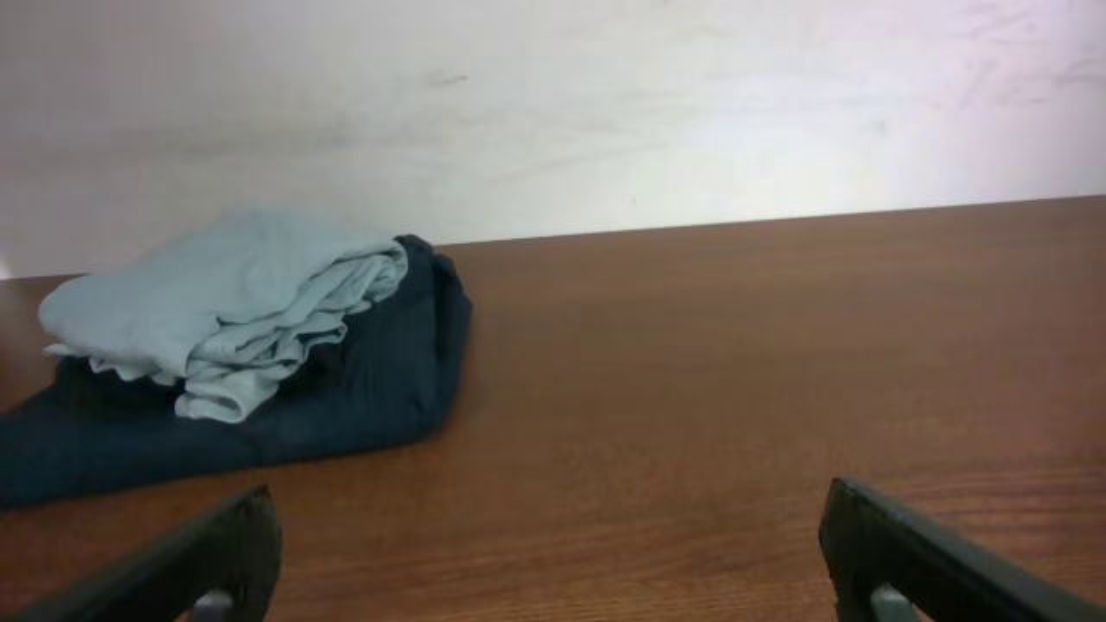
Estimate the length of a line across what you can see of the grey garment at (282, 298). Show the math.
Real size ≈ 20.5 cm
Edges: (110, 369), (403, 249)
Size in pixels = √((403 − 110)² + (369 − 249)²) = 317 px
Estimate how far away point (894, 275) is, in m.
0.509
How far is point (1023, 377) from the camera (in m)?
0.378
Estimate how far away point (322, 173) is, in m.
0.568
